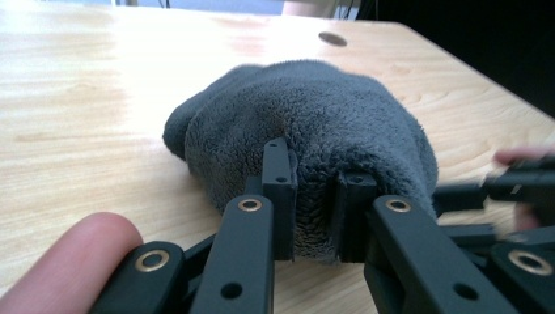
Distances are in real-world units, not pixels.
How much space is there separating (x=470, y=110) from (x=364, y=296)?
34.1cm

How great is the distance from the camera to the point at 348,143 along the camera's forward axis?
0.287 ft

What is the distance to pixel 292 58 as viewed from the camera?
0.378 metres

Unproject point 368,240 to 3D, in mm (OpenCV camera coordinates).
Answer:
(26, 23, 80)

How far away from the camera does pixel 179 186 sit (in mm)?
196

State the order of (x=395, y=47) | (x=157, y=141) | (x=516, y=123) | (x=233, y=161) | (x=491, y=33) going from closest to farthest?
(x=233, y=161) → (x=157, y=141) → (x=516, y=123) → (x=395, y=47) → (x=491, y=33)

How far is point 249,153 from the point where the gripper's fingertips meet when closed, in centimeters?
2.4

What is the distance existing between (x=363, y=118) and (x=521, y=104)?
51.1 centimetres

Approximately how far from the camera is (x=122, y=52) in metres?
0.295

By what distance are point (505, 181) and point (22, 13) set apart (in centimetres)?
47.8

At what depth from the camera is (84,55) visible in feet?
0.910

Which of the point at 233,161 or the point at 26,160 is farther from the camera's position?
the point at 26,160

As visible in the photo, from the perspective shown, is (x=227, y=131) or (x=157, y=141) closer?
(x=227, y=131)

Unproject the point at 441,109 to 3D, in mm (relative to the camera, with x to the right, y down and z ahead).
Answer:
(216, -63, 372)

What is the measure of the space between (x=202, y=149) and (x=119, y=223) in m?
0.091

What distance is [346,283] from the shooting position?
17.5 cm

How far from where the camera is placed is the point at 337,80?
12.1cm

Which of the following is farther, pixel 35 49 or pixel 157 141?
pixel 35 49

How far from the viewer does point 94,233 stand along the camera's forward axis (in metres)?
0.058

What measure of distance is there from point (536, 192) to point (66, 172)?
1.000ft

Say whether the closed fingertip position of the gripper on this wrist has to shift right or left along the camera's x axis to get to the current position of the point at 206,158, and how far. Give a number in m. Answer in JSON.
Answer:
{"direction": "left", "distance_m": 0.048}

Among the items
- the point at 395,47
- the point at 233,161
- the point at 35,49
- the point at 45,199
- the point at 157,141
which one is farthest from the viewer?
the point at 395,47

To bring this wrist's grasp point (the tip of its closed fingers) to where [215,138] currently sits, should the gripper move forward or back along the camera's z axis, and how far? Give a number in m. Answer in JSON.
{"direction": "forward", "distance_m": 0.033}

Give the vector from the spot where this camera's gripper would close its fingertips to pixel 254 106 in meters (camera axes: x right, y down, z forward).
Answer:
(-0.020, -0.024, 0.014)

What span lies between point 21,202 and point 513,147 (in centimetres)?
47.6

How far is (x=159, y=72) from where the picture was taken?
0.286m

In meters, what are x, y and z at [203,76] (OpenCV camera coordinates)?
(-0.078, -0.085, 0.299)
